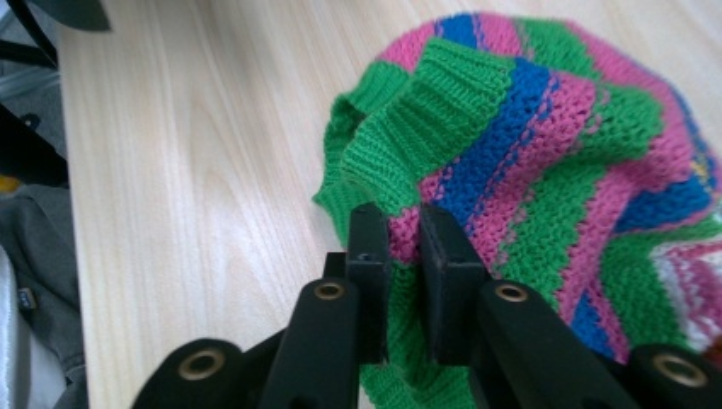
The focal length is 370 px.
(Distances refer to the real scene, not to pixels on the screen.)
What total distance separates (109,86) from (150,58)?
2.6 centimetres

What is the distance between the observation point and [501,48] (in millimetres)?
132

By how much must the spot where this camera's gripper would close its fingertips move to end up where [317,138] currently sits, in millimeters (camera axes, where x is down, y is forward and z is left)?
(-39, 56, 28)

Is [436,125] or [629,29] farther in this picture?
[629,29]

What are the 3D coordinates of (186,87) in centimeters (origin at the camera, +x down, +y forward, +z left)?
(-6.0, 18.8, 8.8)

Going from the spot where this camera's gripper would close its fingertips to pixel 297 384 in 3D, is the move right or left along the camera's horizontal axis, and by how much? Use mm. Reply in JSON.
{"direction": "left", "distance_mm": 17}

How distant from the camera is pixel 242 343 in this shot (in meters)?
0.14

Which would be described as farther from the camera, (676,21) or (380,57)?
(676,21)

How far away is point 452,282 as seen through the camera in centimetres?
7.2

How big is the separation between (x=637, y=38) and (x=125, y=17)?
0.867ft

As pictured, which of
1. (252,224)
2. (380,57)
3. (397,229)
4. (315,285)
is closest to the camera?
(315,285)

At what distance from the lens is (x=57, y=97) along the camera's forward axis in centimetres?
109.4

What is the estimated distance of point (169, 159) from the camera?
0.17m

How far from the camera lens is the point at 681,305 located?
87mm

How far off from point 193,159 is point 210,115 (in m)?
0.02

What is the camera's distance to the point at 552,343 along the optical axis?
5.5cm

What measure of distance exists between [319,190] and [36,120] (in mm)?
1336

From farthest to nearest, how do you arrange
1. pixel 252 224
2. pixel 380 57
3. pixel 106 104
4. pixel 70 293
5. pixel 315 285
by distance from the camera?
pixel 70 293
pixel 106 104
pixel 252 224
pixel 380 57
pixel 315 285

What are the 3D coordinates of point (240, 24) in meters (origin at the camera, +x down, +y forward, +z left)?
(-0.097, 0.197, 0.064)

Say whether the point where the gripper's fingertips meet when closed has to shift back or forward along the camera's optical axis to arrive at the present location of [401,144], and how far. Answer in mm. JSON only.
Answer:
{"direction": "back", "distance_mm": 19}

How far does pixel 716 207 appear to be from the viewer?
9.6 cm

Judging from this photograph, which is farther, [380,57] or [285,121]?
[285,121]

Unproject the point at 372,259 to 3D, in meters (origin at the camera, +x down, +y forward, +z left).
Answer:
(0.011, 0.075, -0.003)

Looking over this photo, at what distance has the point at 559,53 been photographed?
5.00 inches

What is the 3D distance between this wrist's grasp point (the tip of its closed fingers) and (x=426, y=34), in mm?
75

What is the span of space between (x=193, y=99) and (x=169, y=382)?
0.537 feet

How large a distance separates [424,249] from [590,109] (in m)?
0.05
